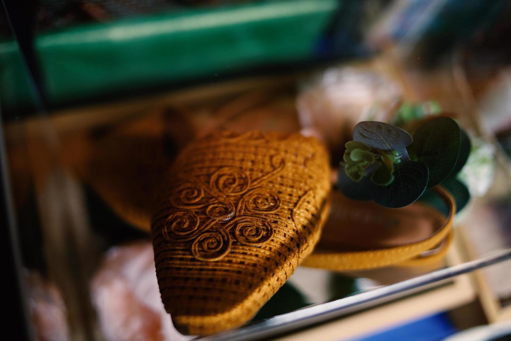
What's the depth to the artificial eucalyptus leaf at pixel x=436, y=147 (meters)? 0.251
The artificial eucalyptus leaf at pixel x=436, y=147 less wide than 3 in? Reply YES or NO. YES
